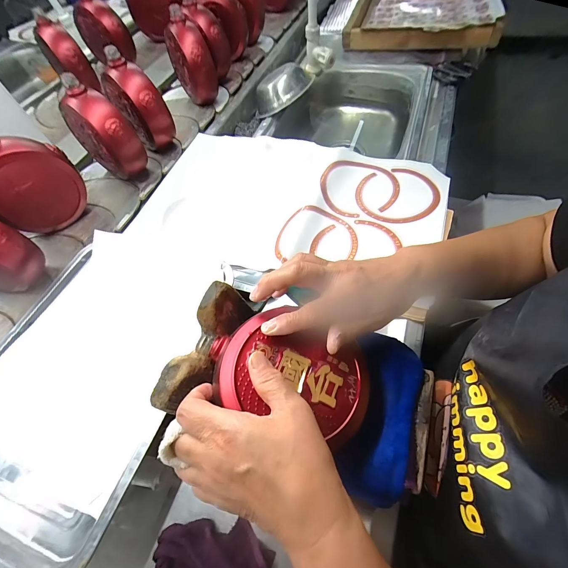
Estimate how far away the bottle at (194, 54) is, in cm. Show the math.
Edges: (170, 4), (212, 103)
Actual size ≈ 24.0 cm
Size in the image = √((212 − 170)² + (103 − 4)²) = 108 px
Focal length ≈ 290 px
Distance = focal length × actual size / size in the image = 290 × 24.0 / 108 = 64.4 cm
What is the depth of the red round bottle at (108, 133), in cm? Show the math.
Edges: (60, 75), (142, 172)
Actual size ≈ 22.5 cm
Size in the image = √((142 − 60)² + (172 − 75)²) = 127 px
Distance = focal length × actual size / size in the image = 290 × 22.5 / 127 = 51.4 cm
